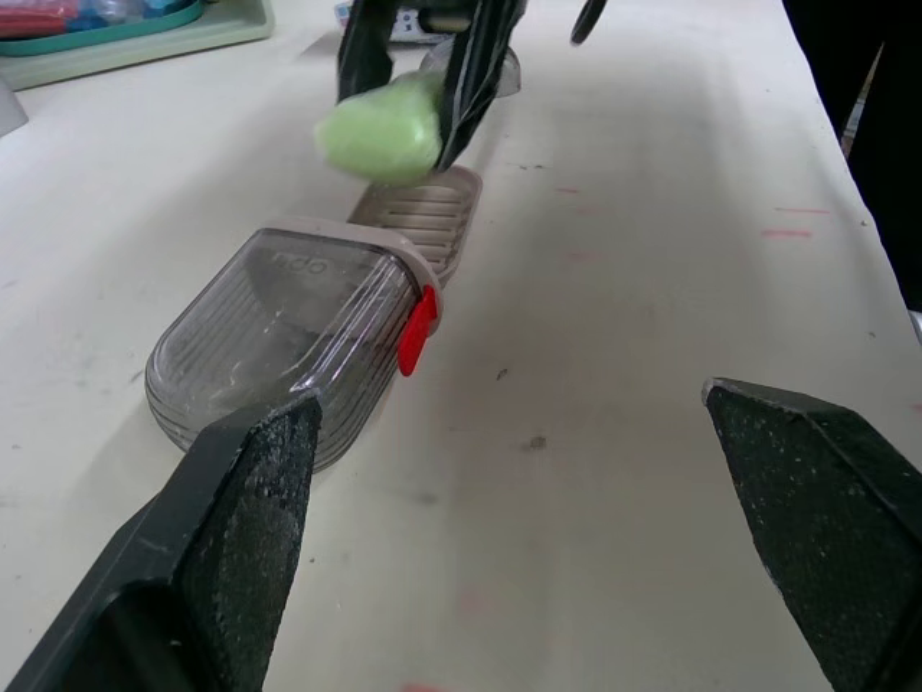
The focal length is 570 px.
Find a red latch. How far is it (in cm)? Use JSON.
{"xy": [414, 329], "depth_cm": 18.7}
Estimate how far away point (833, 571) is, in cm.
7.0
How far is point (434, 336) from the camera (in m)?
0.211
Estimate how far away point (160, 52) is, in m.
0.490
